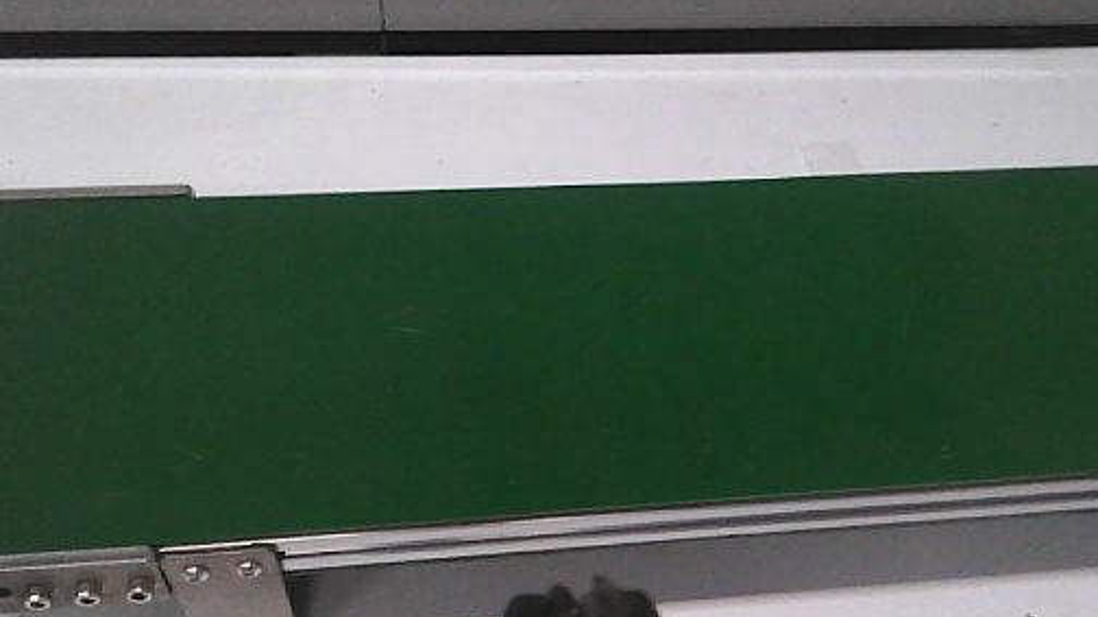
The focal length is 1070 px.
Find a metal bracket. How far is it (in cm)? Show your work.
Pixel: (229, 587)
Edge pixels: (180, 602), (286, 592)
Size in pixels = sqrt((286 - 180)**2 + (602 - 592)**2) = 106 px
Physical size ~ 3.2 cm
Depth = focal length * physical size / size in pixels = 1070 * 3.2 / 106 = 32.3 cm
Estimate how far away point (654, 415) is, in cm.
36.1
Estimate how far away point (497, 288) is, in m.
0.389
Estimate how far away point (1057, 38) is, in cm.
62.1
